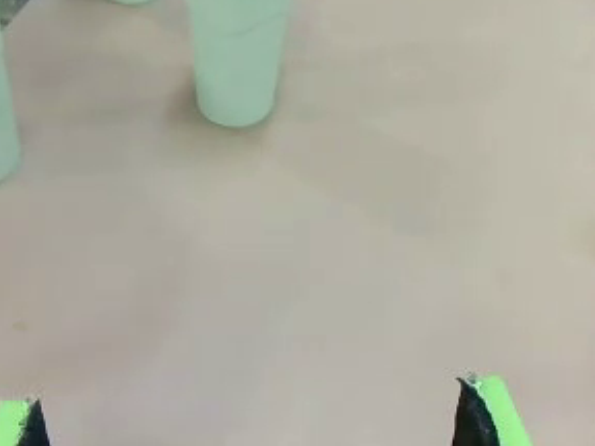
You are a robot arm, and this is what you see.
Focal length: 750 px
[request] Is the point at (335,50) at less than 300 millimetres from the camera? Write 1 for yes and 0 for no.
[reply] 0
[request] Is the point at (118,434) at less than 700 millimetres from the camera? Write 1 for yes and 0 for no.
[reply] 1
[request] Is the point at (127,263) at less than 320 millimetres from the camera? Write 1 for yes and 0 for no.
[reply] 0
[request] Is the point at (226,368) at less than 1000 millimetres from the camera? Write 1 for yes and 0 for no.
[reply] 1
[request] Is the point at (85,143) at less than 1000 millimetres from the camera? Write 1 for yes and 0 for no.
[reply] 1
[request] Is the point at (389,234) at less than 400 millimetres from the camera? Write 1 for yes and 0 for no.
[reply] 0
